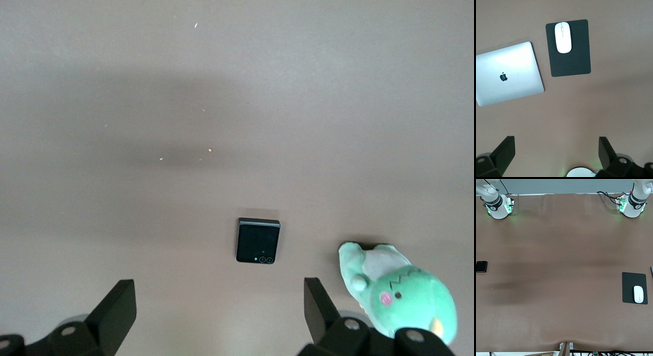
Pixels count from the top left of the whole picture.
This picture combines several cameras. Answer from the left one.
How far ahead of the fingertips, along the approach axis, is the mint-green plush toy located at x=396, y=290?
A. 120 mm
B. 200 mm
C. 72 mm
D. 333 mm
B
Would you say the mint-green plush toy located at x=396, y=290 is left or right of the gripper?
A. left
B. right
B
